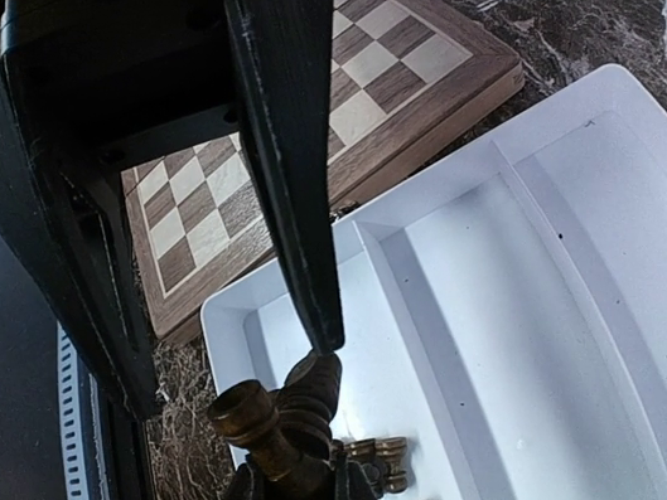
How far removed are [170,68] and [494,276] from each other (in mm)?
172

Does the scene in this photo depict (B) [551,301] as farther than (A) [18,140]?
Yes

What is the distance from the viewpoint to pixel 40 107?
73mm

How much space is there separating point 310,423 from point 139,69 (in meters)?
0.093

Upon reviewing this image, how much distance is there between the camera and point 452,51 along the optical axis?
236mm

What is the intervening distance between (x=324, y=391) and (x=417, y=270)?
0.430ft

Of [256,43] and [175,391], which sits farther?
[175,391]

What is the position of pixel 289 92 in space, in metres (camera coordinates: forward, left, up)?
(0.077, 0.008, 0.030)

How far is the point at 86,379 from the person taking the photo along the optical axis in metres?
0.323

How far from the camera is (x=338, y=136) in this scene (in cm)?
25.3

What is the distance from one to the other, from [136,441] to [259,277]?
171mm

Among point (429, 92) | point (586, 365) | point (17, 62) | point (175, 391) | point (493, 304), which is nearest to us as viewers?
point (17, 62)

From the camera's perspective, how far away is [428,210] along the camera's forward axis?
22.9 cm

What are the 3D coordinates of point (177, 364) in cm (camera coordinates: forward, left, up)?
(28.4, 11.0, -8.1)

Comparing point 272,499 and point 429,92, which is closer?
point 272,499

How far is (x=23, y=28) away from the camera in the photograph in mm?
61

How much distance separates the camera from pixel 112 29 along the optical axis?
7.0cm

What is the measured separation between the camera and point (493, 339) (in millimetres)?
195

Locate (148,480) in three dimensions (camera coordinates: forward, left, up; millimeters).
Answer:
(261, 131, -167)

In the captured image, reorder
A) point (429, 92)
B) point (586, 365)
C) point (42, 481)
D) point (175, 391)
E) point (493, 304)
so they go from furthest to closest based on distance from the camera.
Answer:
1. point (42, 481)
2. point (175, 391)
3. point (429, 92)
4. point (493, 304)
5. point (586, 365)

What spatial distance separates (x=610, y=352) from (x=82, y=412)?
0.386 meters

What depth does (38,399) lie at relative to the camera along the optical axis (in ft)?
1.157
